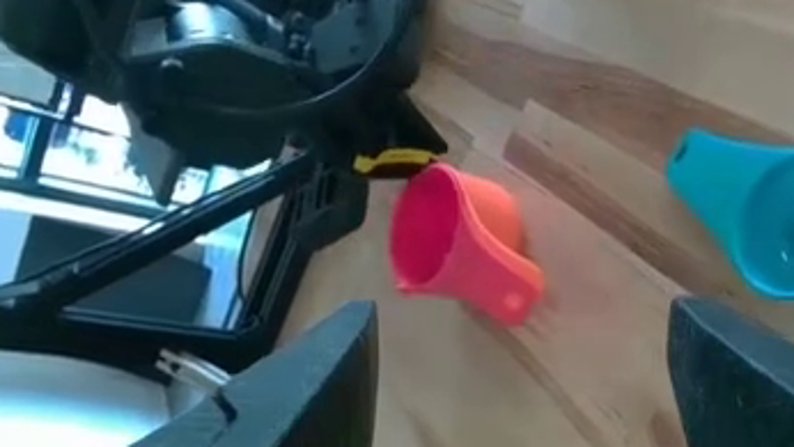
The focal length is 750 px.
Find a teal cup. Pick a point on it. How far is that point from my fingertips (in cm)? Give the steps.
Where the fingertips would meet: at (533, 328), depth ≈ 10.9 cm
Teal cup: at (785, 202), depth ≈ 31.2 cm
Forward = object depth - fingertip depth = 31.2 - 10.9 = 20.3 cm
Right of the fingertips ≈ 12.6 cm
Down from the fingertips ≈ -1.8 cm
Straight-line distance = √(forward² + right² + down²) = √(20.3² + 12.6² + (-1.8)²) = 24.0 cm
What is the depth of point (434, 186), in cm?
47.1
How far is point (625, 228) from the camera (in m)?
0.411
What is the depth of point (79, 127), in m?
3.449
